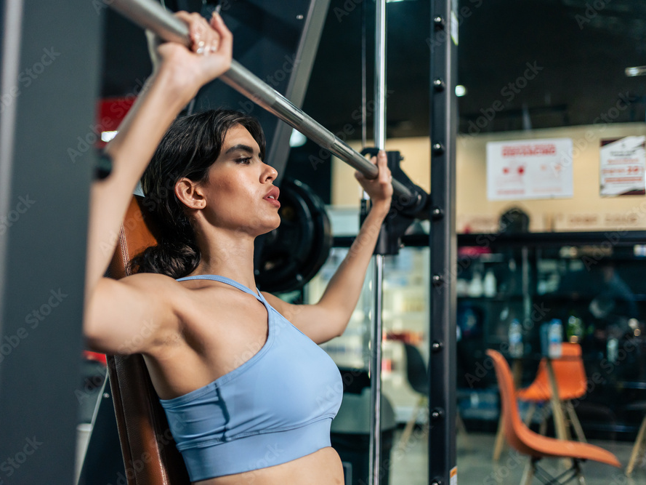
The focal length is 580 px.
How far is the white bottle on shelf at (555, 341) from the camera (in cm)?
421.5
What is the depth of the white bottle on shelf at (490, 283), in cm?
515.2
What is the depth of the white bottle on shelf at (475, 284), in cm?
523.8
